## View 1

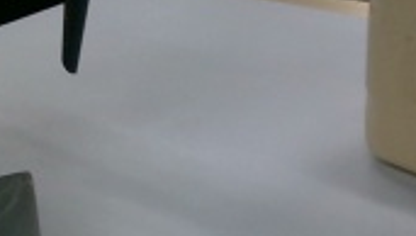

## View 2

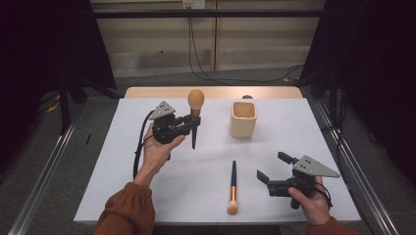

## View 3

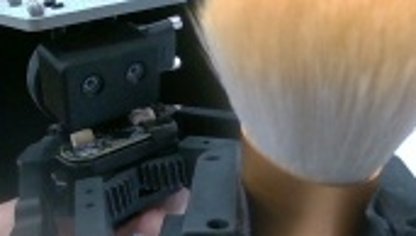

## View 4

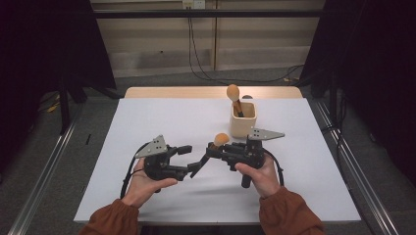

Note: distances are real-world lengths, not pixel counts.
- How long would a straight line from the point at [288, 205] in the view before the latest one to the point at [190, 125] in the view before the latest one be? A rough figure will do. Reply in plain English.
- The Euclidean distance from the point at [288, 205] in the view before the latest one to the point at [190, 125] in the view before the latest one measures 0.15 meters.
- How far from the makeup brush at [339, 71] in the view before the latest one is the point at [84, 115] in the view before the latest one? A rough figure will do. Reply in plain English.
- Going straight from the point at [84, 115] in the view before the latest one to the makeup brush at [339, 71] in the view before the latest one covers 0.16 meters.
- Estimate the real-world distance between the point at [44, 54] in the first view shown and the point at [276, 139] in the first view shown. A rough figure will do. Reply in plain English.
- The real-world distance between the point at [44, 54] in the first view shown and the point at [276, 139] in the first view shown is approximately 0.27 meters.
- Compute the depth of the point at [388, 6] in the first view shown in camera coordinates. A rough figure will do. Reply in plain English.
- The distance from the camera to the point at [388, 6] in the first view shown is 0.24 meters.
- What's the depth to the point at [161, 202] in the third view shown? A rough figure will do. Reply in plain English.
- The point at [161, 202] in the third view shown sits 0.23 meters from the camera.
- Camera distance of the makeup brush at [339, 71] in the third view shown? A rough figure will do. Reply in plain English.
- The estimated depth of the makeup brush at [339, 71] in the third view shown from the camera is 0.07 meters.
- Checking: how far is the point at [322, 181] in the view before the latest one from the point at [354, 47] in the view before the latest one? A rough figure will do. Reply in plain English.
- The point at [322, 181] in the view before the latest one and the point at [354, 47] in the view before the latest one are 0.02 meters apart.
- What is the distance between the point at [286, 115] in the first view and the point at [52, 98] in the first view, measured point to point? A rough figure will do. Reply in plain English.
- The 3D distance between the point at [286, 115] in the first view and the point at [52, 98] in the first view comes to 0.19 meters.
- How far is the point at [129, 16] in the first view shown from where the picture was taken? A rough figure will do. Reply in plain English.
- Seen from the camera, the point at [129, 16] in the first view shown lies at a depth of 0.58 meters.
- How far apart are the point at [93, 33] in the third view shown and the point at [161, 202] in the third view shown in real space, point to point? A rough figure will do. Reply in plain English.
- The segment joining the point at [93, 33] in the third view shown and the point at [161, 202] in the third view shown has a length of 0.08 meters.
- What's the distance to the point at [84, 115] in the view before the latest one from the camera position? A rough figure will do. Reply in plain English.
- The estimated depth of the point at [84, 115] in the view before the latest one from the camera is 0.21 meters.
